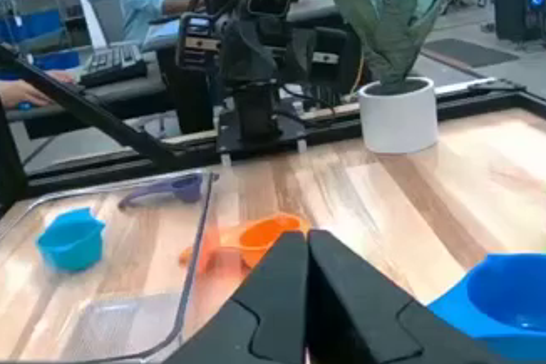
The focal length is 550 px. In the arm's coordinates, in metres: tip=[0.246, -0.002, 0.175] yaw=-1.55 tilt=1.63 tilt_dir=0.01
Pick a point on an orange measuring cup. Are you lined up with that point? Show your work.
Orange measuring cup: pixel (248, 240)
Going straight down, the gripper lands: below the image
Gap right in the image ≈ -0.047 m
Gap up in the image ≈ 0.354 m
Image right, in the arm's axes = (cos(yaw), sin(yaw)) = (cos(-1.55), sin(-1.55)) = (0.021, -1.000)
Image up, in the arm's axes = (-sin(yaw), cos(yaw)) = (1.000, 0.021)
Move = gap right * image right + gap up * image up = -0.047 * (0.021, -1.000) + 0.354 * (1.000, 0.021) = (0.353, 0.054) m
New position = tip + move = (0.246, -0.002) + (0.353, 0.054) = (0.599, 0.052) m
Length of the move = sqrt(0.353^2 + 0.054^2) = 0.357 m
Lined up (within 0.02 m)? 0.357 >= 0.02, so no
